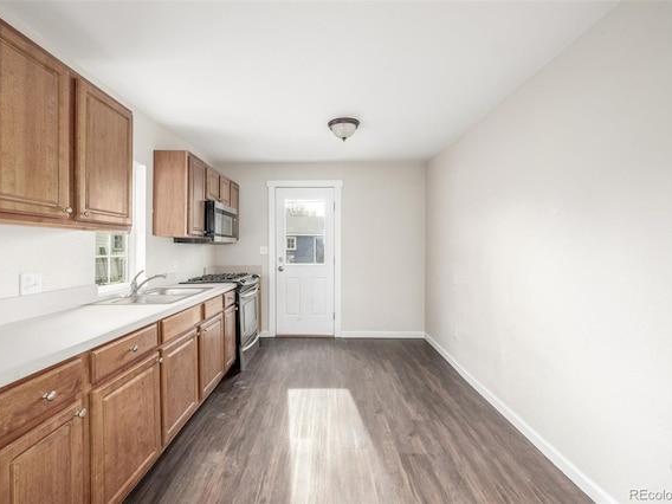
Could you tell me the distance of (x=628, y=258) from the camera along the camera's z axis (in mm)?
1553

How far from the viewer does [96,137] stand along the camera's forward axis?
1793 mm

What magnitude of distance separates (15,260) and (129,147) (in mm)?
908

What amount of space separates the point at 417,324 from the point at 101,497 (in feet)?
12.9

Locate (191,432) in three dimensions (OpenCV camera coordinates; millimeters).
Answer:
(-1025, 1272, 2298)

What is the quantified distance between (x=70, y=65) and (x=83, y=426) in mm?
2074

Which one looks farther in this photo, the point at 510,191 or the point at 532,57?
the point at 510,191

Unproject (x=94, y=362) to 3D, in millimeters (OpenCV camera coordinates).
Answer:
(-1031, 471, 1375)

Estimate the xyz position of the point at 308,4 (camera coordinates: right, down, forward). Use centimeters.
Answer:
(-13, -118, 157)

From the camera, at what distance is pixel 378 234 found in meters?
4.64

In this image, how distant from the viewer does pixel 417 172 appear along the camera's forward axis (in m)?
4.65

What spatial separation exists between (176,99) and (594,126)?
277 cm

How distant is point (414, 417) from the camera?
256 centimetres

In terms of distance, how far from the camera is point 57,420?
1202 mm

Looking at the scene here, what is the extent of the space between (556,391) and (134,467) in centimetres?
238

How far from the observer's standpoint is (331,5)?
1.58 meters

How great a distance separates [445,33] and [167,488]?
9.49 ft

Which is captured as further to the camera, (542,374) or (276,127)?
(276,127)

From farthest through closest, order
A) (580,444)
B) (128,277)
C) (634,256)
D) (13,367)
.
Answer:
(128,277) > (580,444) > (634,256) > (13,367)

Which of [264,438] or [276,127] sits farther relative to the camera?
[276,127]

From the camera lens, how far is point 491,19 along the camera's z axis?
170 centimetres

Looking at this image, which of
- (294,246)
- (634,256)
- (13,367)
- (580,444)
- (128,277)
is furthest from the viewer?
(294,246)

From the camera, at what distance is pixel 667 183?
1392 millimetres
